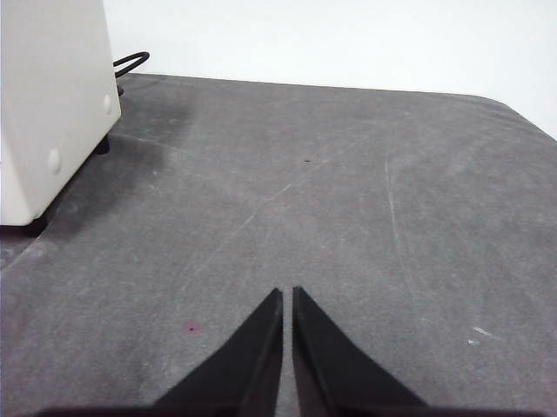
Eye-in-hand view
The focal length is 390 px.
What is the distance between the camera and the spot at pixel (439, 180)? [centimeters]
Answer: 43.5 centimeters, roughly.
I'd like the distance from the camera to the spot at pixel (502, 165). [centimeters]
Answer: About 47.7 centimeters from the camera.
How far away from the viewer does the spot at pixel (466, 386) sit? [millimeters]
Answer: Around 229 millimeters.
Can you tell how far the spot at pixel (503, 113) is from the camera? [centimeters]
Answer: Looks like 65.1 centimeters.
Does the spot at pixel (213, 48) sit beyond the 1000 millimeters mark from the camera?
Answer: No.
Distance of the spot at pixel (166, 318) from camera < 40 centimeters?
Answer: Yes.
